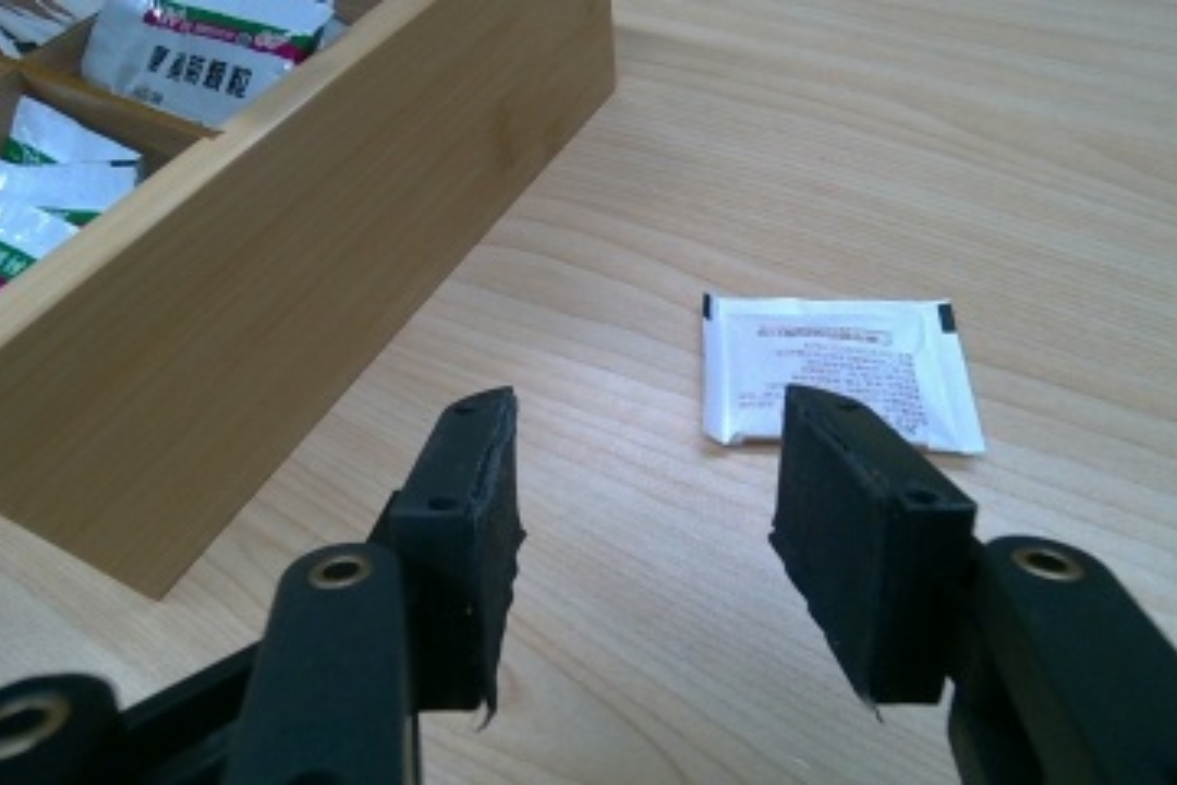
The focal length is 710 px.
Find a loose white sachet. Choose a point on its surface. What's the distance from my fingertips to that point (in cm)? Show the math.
Where the fingertips would meet: pixel (646, 433), depth ≈ 11.2 cm
Loose white sachet: pixel (838, 371), depth ≈ 18.4 cm
Forward = object depth − fingertip depth = 18.4 − 11.2 = 7.2 cm
Right of the fingertips ≈ 5.5 cm
Down from the fingertips ≈ -1.2 cm
Straight-line distance = √(forward² + right² + down²) = √(7.2² + 5.5² + (-1.2)²) = 9.1 cm
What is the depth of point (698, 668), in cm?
15.1
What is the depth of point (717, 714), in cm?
14.5
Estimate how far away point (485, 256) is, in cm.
22.8
